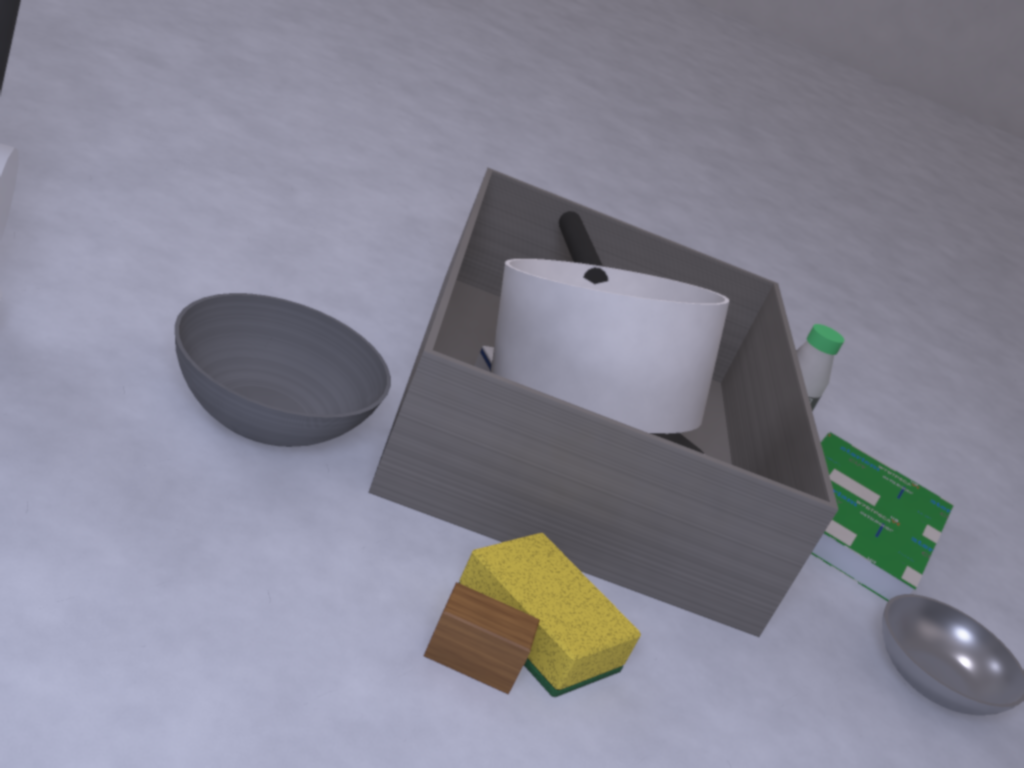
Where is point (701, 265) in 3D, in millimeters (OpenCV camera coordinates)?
(181, -113, 1192)

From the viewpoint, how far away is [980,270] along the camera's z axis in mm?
2010

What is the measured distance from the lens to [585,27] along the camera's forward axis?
2472 millimetres

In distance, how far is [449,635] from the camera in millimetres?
739

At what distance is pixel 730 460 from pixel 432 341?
0.39 metres

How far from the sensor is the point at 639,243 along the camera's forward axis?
1.19 m

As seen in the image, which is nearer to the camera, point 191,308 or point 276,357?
point 191,308

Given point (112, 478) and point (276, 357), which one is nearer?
point (112, 478)

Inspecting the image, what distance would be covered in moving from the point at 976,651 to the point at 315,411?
1.763ft

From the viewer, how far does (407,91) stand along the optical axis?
5.538ft

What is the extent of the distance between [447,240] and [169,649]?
700 millimetres

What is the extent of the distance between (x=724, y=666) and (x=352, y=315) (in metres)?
0.45

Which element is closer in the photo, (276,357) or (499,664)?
(499,664)

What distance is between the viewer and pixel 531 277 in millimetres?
882

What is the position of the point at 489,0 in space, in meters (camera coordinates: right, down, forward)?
(-0.043, -0.725, 2.357)

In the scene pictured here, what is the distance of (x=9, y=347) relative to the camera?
860 millimetres

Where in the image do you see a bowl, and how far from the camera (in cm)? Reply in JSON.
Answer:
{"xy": [951, 656], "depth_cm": 96.1}

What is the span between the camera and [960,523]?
1184mm
